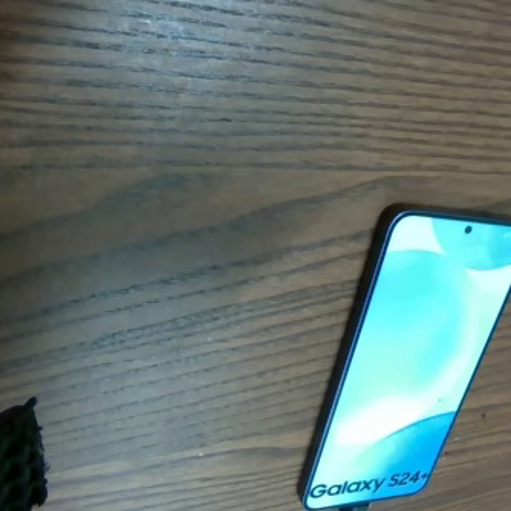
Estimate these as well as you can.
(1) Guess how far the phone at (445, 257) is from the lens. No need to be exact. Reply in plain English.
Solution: 20 cm, roughly.
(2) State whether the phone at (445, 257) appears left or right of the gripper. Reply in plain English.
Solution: I'd say right.
